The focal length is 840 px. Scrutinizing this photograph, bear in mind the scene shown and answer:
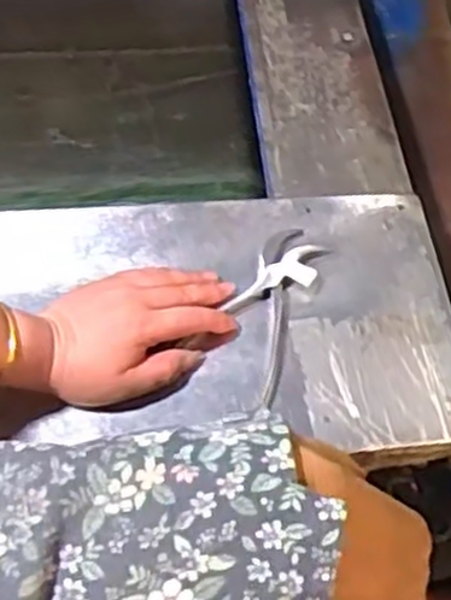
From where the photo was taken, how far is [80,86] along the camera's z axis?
812 millimetres

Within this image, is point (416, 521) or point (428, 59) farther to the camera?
point (428, 59)

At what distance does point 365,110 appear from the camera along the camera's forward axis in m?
0.796

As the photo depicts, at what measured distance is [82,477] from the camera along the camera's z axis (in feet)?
1.644

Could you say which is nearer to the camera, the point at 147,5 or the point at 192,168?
the point at 192,168

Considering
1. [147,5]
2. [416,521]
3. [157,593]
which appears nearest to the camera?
[157,593]

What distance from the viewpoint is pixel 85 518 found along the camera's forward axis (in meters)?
0.494

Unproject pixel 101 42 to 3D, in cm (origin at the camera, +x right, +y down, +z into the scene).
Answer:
(-12.7, -26.2, 83.2)

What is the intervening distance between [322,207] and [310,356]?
5.40 inches

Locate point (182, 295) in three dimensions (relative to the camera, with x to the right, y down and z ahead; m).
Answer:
(-0.032, -0.005, 0.658)

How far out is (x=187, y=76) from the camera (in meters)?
0.820

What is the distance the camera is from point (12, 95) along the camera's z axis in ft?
2.625

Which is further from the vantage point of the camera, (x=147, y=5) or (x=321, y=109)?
(x=147, y=5)

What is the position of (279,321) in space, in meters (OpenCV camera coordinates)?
(0.043, 0.015, 0.680)

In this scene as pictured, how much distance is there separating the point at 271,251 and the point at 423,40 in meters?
0.424

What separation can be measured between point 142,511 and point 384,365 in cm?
25.1

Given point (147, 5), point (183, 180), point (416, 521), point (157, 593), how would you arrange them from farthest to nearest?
point (147, 5), point (183, 180), point (416, 521), point (157, 593)

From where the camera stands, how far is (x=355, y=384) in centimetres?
65.8

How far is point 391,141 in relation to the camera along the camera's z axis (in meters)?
0.797

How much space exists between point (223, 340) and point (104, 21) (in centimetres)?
38.7

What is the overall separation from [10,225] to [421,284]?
1.118ft

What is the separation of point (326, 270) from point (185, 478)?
26.2 cm

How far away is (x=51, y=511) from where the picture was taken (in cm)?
49.1
